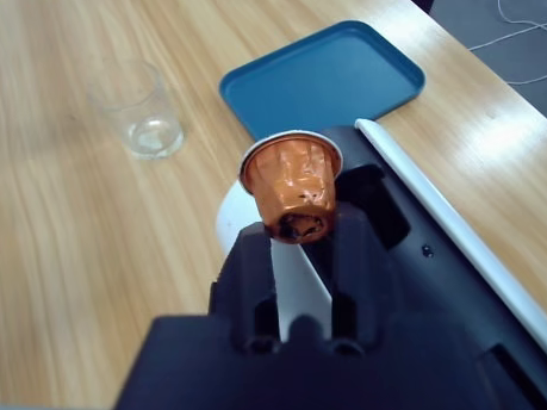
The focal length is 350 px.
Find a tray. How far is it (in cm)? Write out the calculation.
Pixel: (342, 74)
Endpoints: (241, 122), (399, 51)
Apparent size = sqrt((399 - 241)**2 + (122 - 51)**2) = 173 px
Real size ~ 23.5 cm
Depth = focal length * real size / apparent size = 350 * 23.5 / 173 = 47.5 cm
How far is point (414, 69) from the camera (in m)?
0.461
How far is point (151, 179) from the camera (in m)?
0.405
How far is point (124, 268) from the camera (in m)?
0.358
